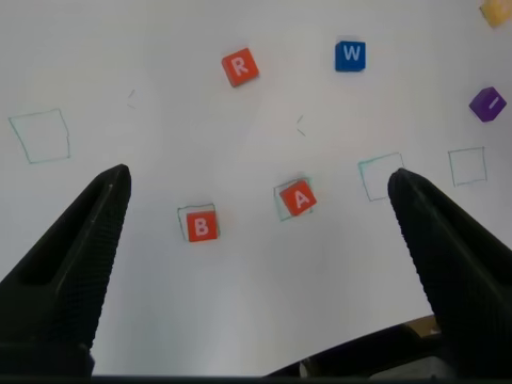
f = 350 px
Q: What gripper opening do I need for the block at (240,67) in mm?
A: roughly 33 mm
Q: Camera distance of the block at (240,67) in mm?
A: Its depth is about 363 mm.
